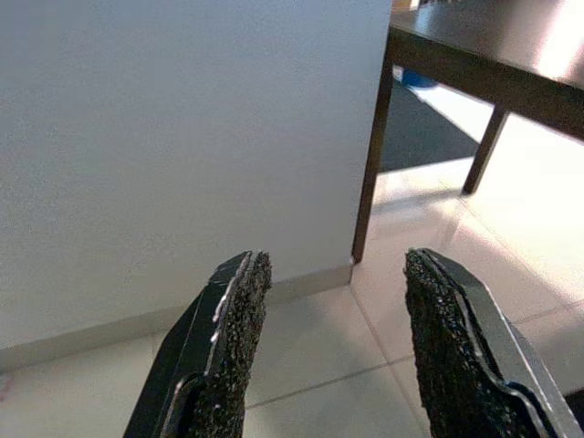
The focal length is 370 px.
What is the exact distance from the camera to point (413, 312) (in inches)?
3.98

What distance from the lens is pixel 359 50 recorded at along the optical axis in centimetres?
64.8

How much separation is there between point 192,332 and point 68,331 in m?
0.962

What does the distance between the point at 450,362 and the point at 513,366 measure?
0.013 m

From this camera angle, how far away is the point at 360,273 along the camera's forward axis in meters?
1.090

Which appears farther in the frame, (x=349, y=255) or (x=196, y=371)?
(x=349, y=255)

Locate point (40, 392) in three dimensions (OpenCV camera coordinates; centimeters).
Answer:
(-56.9, 38.6, 85.7)

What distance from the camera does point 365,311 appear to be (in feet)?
3.257

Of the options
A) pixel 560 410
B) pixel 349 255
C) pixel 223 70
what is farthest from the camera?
pixel 349 255

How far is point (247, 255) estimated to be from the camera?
0.104 m

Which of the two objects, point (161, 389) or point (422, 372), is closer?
point (161, 389)

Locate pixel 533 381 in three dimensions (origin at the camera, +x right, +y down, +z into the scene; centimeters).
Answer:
(4.1, 2.7, 6.3)

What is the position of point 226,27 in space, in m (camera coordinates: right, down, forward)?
(-0.098, -0.286, 0.554)

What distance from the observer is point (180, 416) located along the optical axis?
61 mm

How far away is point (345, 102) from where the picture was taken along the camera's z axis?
0.707 metres

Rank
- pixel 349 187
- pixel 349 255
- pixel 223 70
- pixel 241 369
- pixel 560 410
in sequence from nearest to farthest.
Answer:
pixel 560 410, pixel 241 369, pixel 223 70, pixel 349 187, pixel 349 255

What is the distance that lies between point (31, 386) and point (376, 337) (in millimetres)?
812

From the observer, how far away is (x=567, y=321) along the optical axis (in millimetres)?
956

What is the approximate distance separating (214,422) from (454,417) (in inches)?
1.83

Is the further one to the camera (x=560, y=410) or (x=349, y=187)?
(x=349, y=187)

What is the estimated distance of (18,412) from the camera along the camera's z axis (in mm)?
831

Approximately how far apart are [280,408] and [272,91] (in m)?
0.660

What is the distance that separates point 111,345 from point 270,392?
0.413 m
